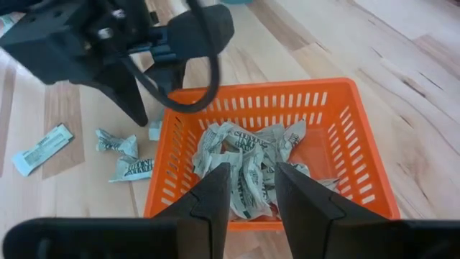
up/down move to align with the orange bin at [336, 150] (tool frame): Down 3 centimeters
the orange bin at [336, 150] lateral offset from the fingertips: Right 8 centimeters
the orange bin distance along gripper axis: 9 centimeters
